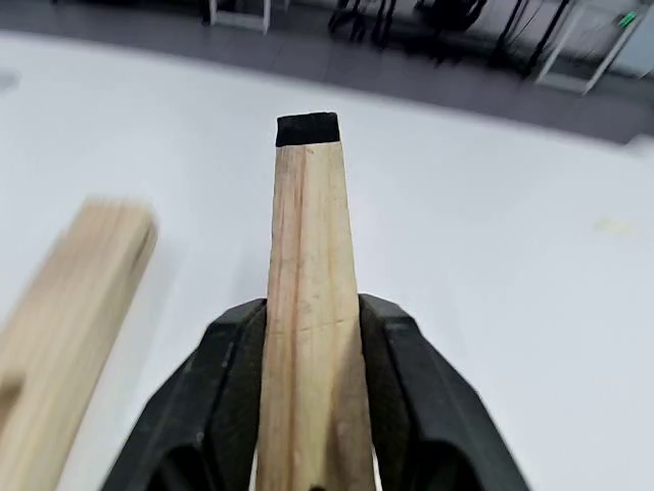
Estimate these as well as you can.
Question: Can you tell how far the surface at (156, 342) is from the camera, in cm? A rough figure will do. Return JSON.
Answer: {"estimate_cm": 15}

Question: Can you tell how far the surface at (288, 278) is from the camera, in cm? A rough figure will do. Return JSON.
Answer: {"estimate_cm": 10}

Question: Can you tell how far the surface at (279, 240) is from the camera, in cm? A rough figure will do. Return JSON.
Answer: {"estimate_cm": 11}

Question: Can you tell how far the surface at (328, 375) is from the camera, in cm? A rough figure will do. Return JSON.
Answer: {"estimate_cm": 8}

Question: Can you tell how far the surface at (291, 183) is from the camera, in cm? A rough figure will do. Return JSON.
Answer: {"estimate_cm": 12}

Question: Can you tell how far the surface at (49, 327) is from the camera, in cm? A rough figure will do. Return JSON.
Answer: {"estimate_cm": 12}

